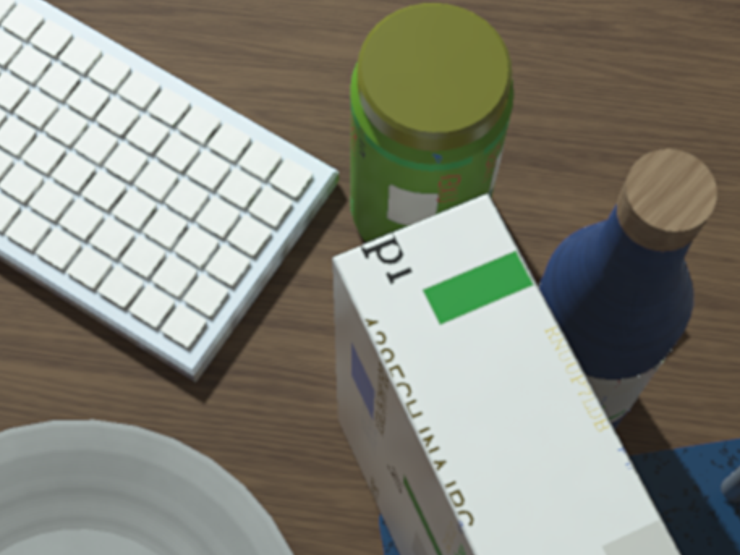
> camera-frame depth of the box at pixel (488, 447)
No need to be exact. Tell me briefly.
Approximately 434 millimetres.
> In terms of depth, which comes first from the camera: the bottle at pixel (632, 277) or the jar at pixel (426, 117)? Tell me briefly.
The bottle, it seems.
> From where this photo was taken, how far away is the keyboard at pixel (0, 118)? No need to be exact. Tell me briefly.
Roughly 690 millimetres.
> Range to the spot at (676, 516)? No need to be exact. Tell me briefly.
It's about 634 millimetres away.
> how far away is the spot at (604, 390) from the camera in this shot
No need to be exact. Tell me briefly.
The spot at (604, 390) sits about 553 millimetres away.
